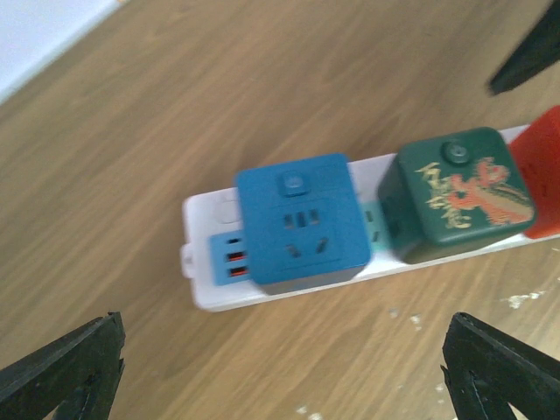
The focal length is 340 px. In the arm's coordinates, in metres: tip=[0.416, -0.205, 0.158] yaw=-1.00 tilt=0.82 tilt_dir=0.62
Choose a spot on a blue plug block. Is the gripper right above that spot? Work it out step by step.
Blue plug block: pixel (304, 227)
Spot straight below the gripper: (295, 343)
Offset right in the picture ≈ 0.008 m
Offset up in the picture ≈ 0.051 m
Picture right, in the arm's axes = (cos(yaw), sin(yaw)) = (cos(-1.00), sin(-1.00)) = (0.540, -0.841)
Picture up, in the arm's axes = (-sin(yaw), cos(yaw)) = (0.841, 0.540)
Move = offset right × picture right + offset up × picture up = 0.008 × (0.540, -0.841) + 0.051 × (0.841, 0.540) = (0.047, 0.021) m
Goal = tip + move = (0.416, -0.205) + (0.047, 0.021) = (0.463, -0.184) m
Length of the move = √(0.047² + 0.021²) = 0.051 m
Lined up (within 0.02 m)? 0.051 ≥ 0.02, so no
